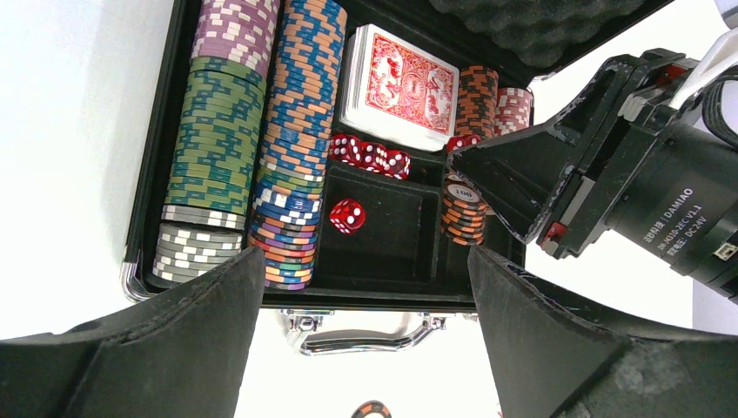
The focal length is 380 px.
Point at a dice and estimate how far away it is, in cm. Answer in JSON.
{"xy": [372, 150], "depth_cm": 25.5}
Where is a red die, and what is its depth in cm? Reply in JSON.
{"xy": [346, 215], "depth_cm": 24.8}
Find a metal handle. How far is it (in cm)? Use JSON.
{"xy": [305, 320], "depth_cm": 21.9}
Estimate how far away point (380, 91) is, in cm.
25.7
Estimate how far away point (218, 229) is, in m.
0.186
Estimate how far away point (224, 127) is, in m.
0.184
